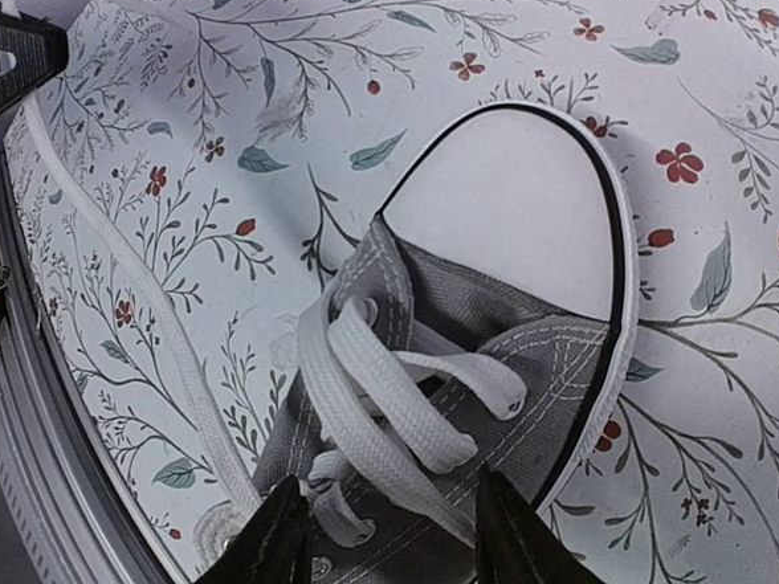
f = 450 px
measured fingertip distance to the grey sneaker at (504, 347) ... 1.7 inches
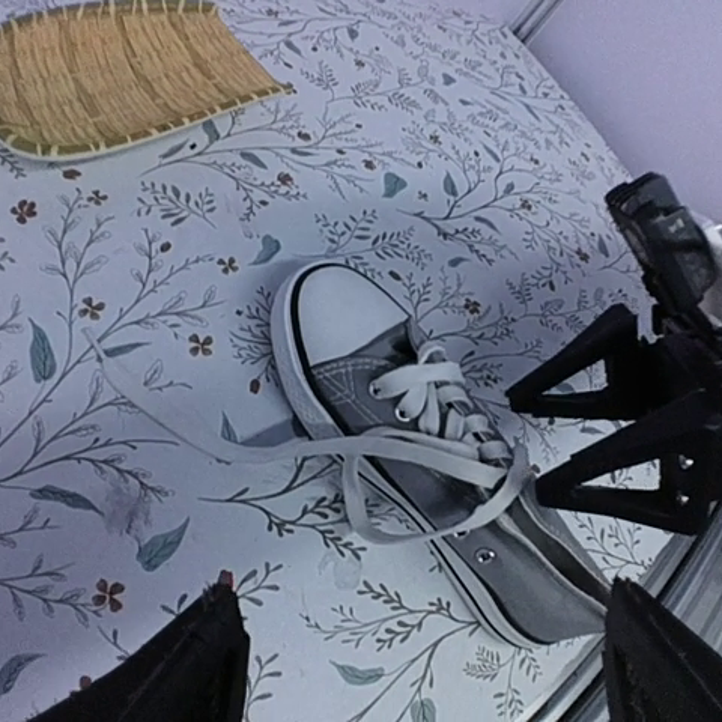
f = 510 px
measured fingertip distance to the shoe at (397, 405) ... 5.7 inches
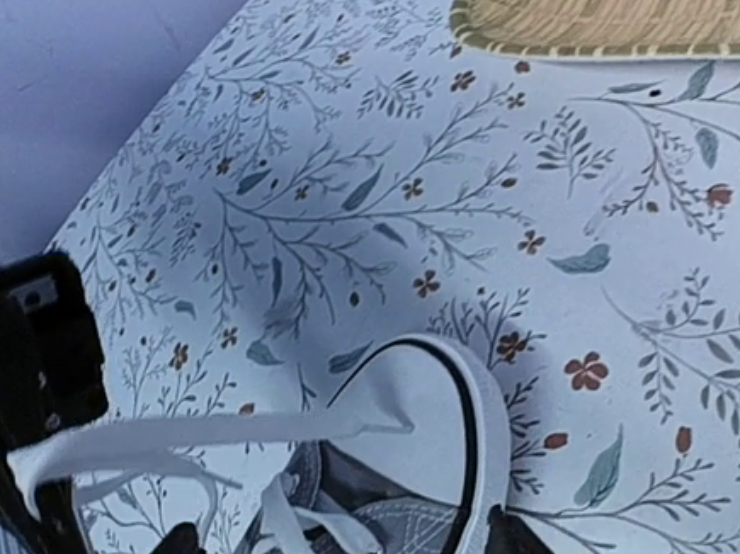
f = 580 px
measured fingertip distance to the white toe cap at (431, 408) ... 4.2 inches
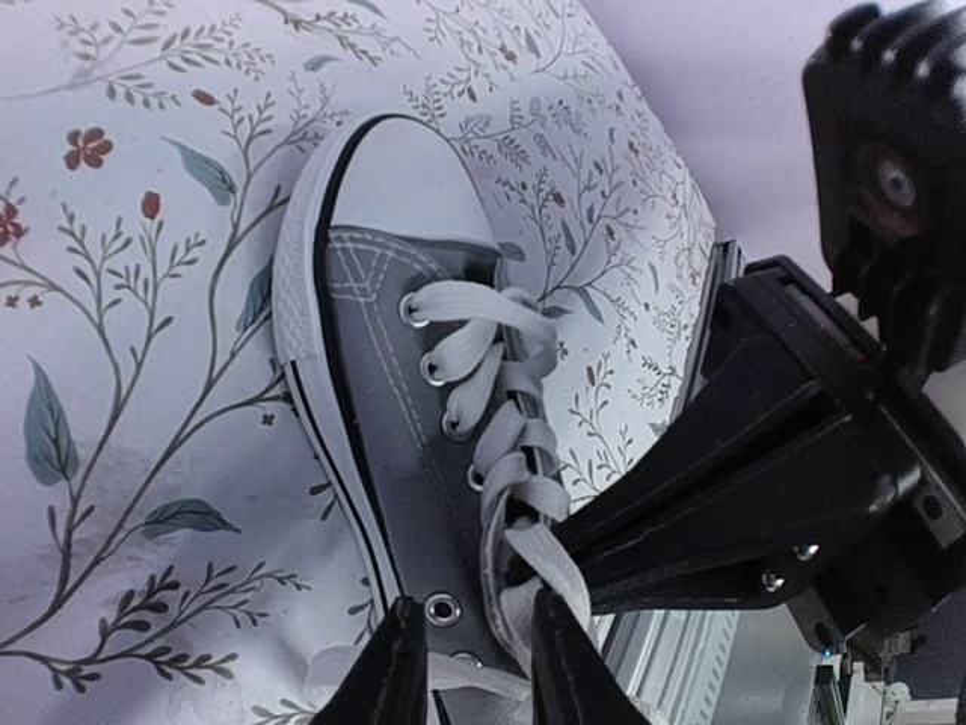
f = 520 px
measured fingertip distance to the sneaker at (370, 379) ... 2.5 inches
